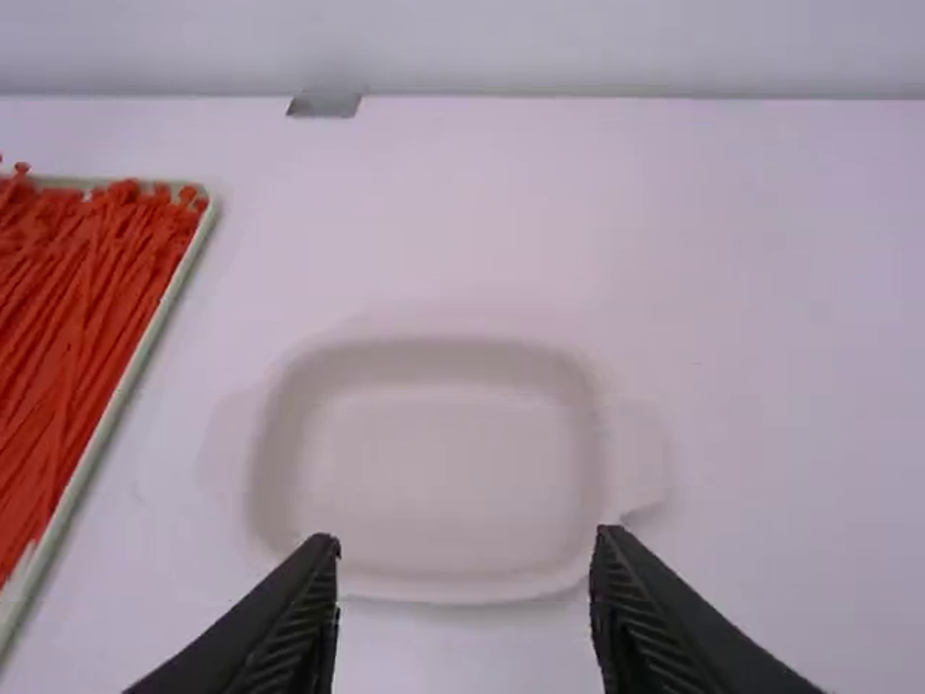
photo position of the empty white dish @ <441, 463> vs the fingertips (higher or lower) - higher
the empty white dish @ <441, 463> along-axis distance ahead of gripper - 0.193 m
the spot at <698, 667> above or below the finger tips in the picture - below
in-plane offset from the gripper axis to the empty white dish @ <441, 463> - 0.015 m left; 0.124 m down
